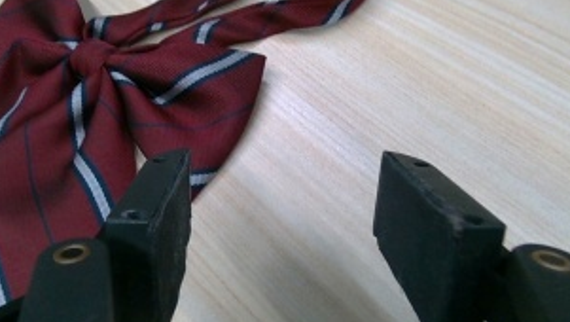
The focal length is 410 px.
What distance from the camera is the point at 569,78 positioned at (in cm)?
15.5

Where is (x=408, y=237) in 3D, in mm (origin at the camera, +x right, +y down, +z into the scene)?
(25, 15, 87)

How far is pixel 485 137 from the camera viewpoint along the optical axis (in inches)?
5.77

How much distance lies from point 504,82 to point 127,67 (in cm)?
13.6

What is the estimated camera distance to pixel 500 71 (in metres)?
0.16

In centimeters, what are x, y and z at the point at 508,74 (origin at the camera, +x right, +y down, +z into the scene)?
(8.0, -3.1, 15.6)

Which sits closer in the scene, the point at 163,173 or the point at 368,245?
the point at 163,173

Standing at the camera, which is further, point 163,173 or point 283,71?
point 283,71

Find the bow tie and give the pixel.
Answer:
(42, 122)

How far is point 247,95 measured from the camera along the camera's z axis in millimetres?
145

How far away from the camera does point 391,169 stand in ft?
0.31

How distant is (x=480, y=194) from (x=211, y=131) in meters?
0.09

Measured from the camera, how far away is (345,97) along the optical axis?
0.15 m

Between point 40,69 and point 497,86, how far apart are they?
173 mm

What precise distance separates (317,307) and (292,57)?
0.09 meters

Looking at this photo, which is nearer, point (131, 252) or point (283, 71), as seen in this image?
point (131, 252)

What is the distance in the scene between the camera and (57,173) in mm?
137

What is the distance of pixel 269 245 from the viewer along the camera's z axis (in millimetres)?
133
